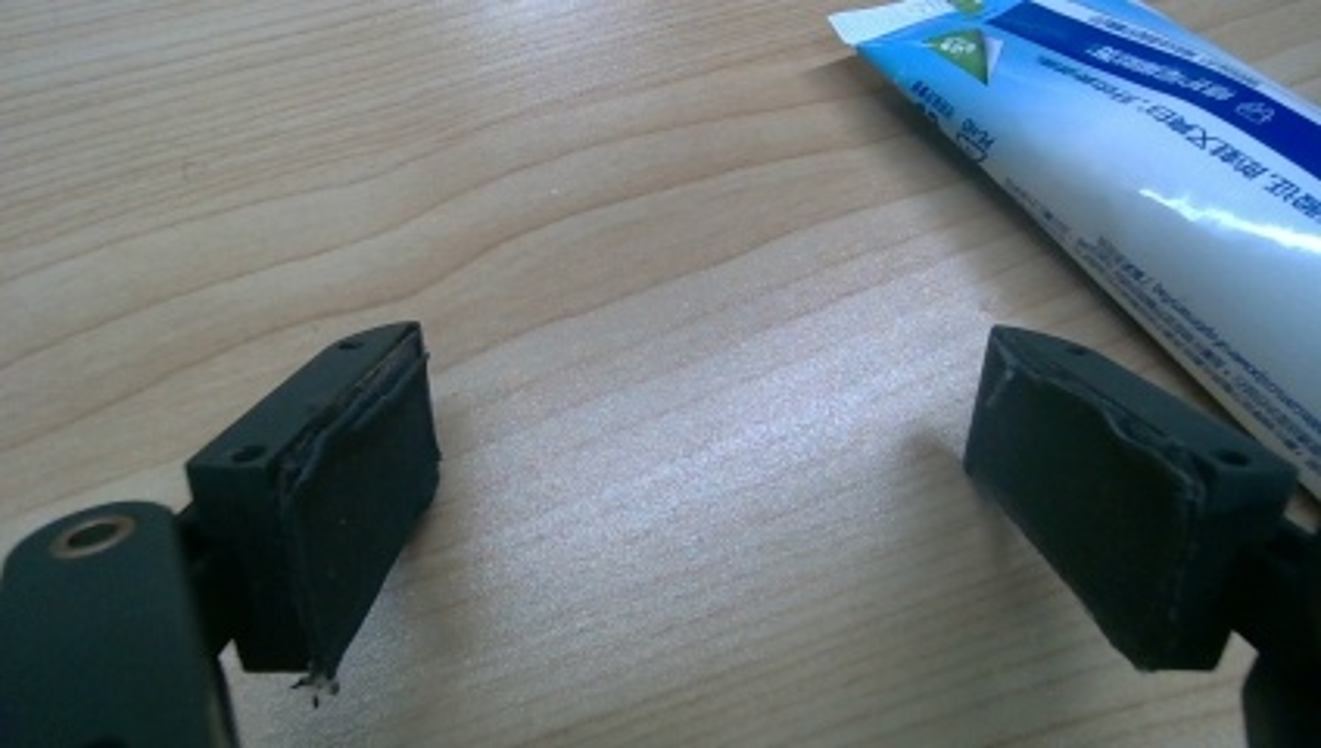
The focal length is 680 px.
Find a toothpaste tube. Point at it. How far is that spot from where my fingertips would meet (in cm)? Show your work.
Where the fingertips would meet: pixel (721, 386), depth ≈ 11.2 cm
Toothpaste tube: pixel (1148, 148), depth ≈ 10.1 cm
Forward = object depth - fingertip depth = 10.1 - 11.2 = -1.1 cm
Right of the fingertips ≈ 6.4 cm
Down from the fingertips ≈ -3.6 cm
Straight-line distance = √(forward² + right² + down²) = √((-1.1)² + 6.4² + (-3.6)²) = 7.4 cm
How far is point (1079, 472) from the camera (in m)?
0.072
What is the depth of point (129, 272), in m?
0.115
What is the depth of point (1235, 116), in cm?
10.1
